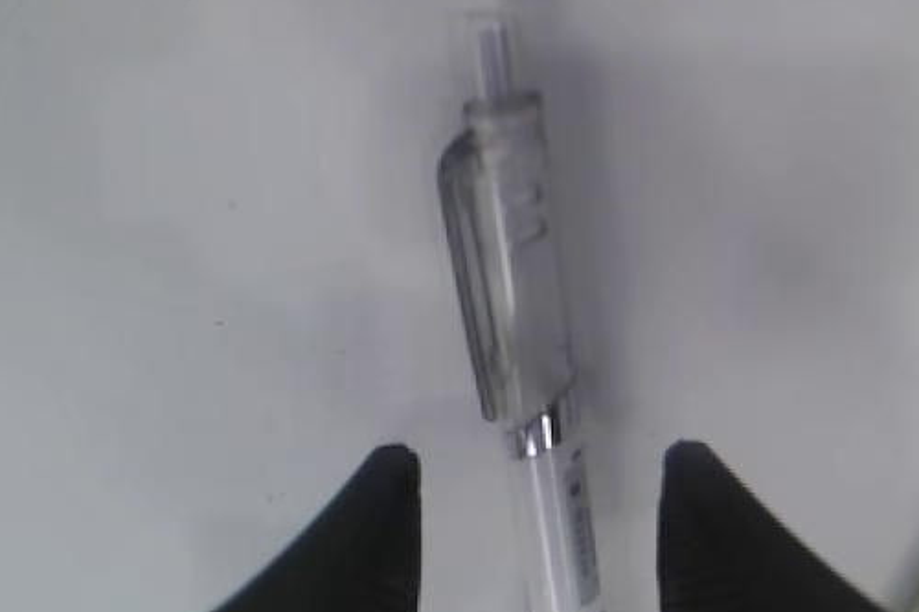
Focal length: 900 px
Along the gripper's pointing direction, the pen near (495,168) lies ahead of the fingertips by 1.6 centimeters.
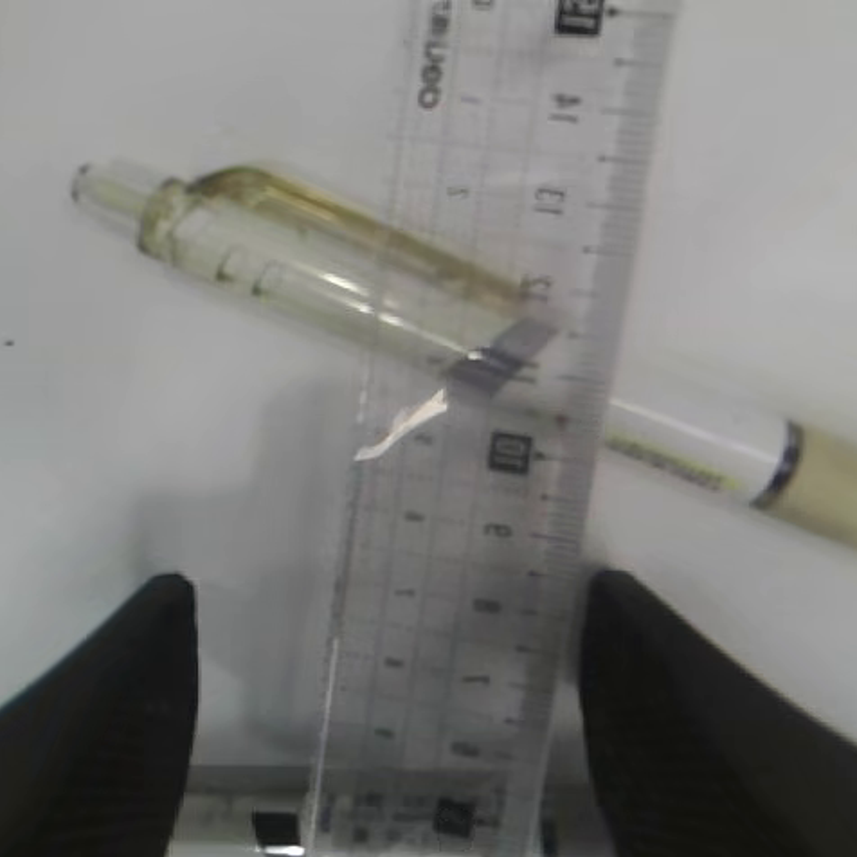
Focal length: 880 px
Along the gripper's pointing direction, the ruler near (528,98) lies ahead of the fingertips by 1.5 centimeters.
